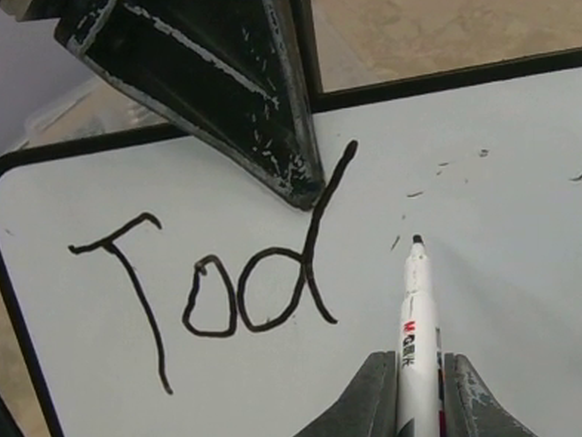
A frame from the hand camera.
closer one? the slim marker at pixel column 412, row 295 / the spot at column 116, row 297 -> slim marker at pixel column 412, row 295
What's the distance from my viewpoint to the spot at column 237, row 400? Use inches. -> 9.3
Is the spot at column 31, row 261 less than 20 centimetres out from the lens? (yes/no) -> no
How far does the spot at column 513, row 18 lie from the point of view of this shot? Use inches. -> 20.2
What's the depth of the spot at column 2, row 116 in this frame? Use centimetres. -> 73.0
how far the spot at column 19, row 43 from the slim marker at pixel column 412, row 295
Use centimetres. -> 64.0
